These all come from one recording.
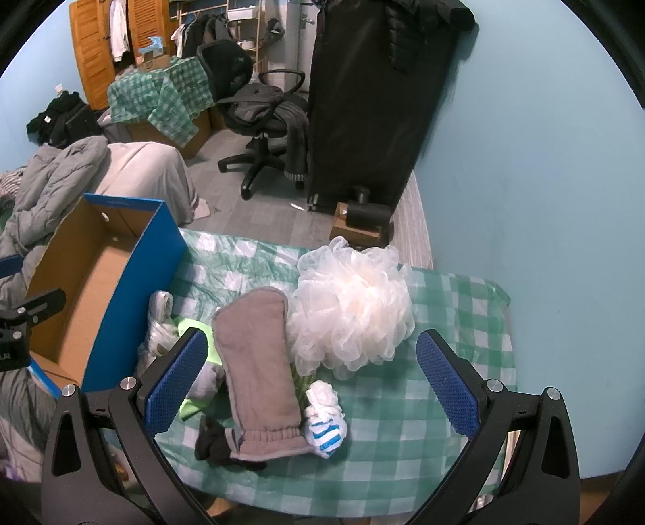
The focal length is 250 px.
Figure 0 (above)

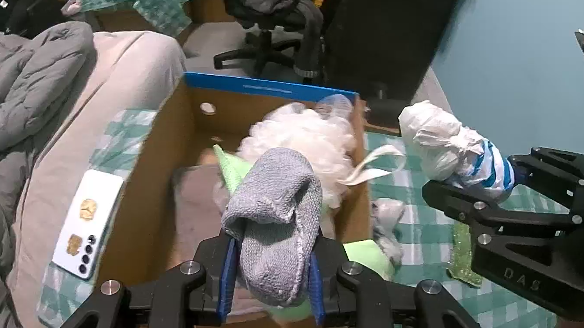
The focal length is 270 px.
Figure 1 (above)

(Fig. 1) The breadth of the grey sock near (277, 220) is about 3.8 centimetres.
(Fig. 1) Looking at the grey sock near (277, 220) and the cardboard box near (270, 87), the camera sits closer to the grey sock.
